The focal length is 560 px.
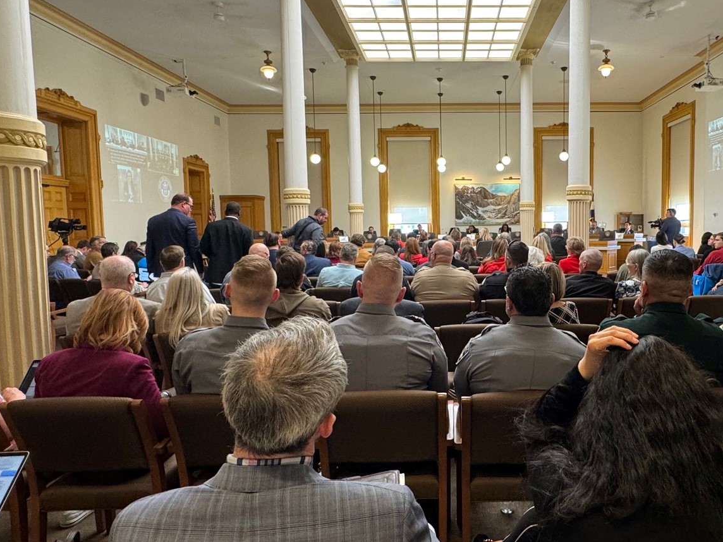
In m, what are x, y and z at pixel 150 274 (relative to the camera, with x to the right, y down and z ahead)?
(-2.28, 0.04, 6.87)

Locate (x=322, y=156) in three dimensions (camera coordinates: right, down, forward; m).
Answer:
(-0.99, -3.31, 16.78)

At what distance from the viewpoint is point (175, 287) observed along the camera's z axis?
127 inches

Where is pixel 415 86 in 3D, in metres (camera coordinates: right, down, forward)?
(1.50, -4.81, 14.58)

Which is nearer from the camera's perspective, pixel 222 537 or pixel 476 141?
pixel 222 537

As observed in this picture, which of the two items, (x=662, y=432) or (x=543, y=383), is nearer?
(x=662, y=432)

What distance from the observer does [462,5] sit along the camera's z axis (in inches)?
365

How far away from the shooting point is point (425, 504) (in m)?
2.21

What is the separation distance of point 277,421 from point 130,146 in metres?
12.5

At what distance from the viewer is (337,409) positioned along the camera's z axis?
75.6 inches

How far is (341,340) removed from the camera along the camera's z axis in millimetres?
2352

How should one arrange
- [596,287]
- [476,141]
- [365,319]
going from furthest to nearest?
[476,141] → [596,287] → [365,319]

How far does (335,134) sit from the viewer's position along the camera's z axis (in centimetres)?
1687

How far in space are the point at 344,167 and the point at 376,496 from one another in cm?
1633

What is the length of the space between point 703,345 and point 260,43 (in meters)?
11.6

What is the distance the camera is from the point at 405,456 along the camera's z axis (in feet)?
6.46

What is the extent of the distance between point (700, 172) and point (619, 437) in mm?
13911

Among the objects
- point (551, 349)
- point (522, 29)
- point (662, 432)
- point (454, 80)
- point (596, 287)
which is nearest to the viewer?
point (662, 432)

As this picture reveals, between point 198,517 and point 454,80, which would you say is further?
point 454,80

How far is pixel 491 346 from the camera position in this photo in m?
2.12

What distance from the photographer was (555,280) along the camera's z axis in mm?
3372

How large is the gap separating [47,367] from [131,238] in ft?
35.0

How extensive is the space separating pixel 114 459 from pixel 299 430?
1376 mm
